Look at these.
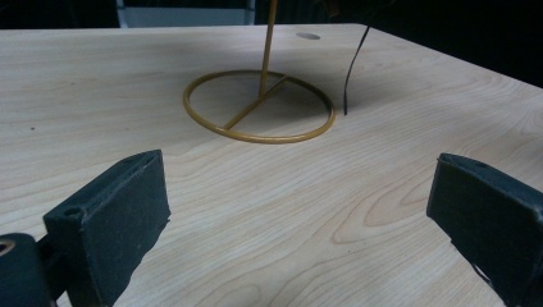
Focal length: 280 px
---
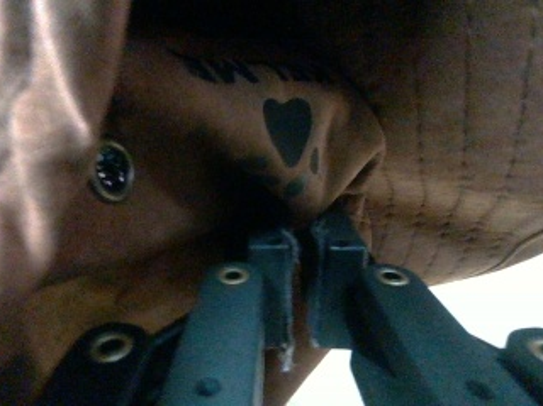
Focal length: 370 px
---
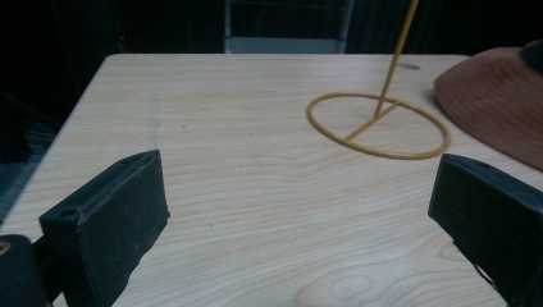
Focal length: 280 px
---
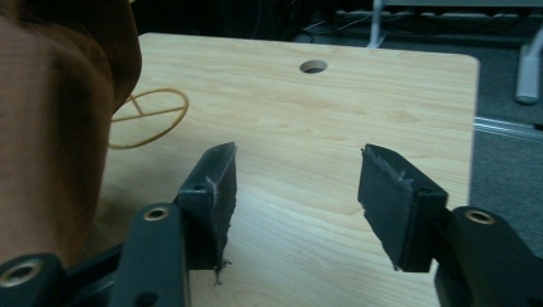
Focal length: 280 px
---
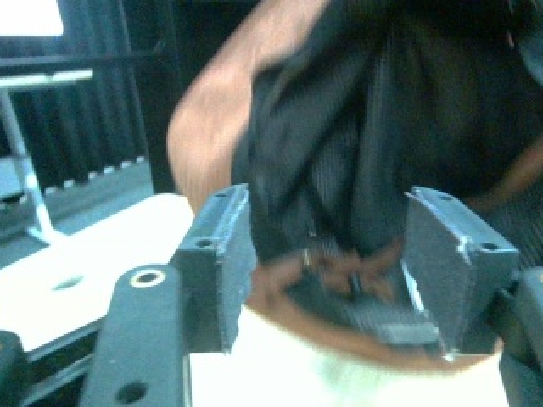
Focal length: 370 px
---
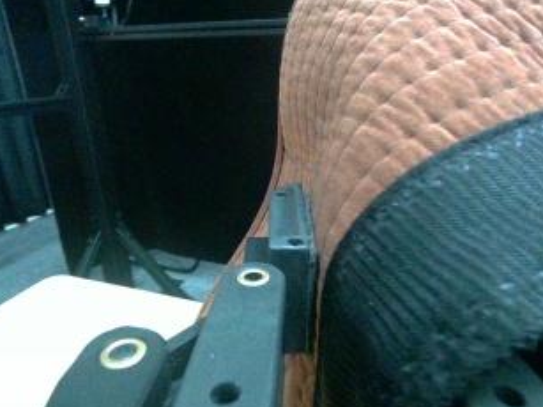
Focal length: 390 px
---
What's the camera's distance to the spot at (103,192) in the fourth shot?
37.2 cm
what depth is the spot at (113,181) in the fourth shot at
38.5 cm
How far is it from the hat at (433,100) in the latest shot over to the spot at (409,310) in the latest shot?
4.1 cm
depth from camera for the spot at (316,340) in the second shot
8.8 cm
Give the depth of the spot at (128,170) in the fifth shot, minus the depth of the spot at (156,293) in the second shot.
248.5 cm
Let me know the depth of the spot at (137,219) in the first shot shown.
7.4 cm
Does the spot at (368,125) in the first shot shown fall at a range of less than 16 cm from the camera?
no
